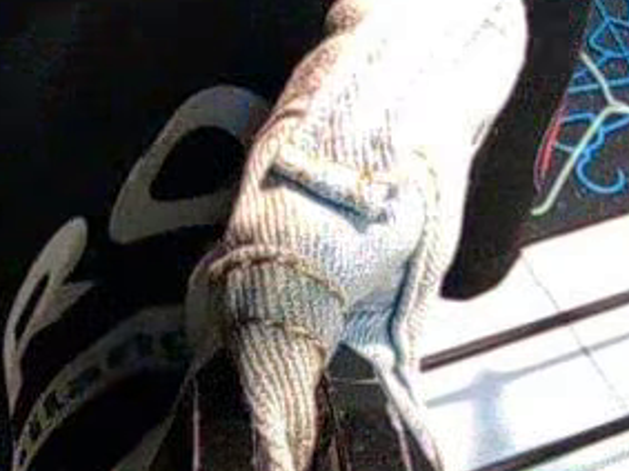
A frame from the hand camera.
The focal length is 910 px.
Question: From the camera, how far is pixel x=312, y=332?
Answer: 0.093m

Question: Please report the distance between the lens and pixel x=410, y=218.
Answer: 0.105m

Question: the camera and pixel x=223, y=121 more than 0.1m apart?
Answer: yep

Question: how far is pixel x=476, y=23 from pixel x=223, y=121 in real life
Answer: 0.041m

Question: Find the depth of pixel x=187, y=123.
Answer: 0.134m

Question: Let me check the distance from pixel x=514, y=34 to pixel x=338, y=61.
Answer: 0.024m

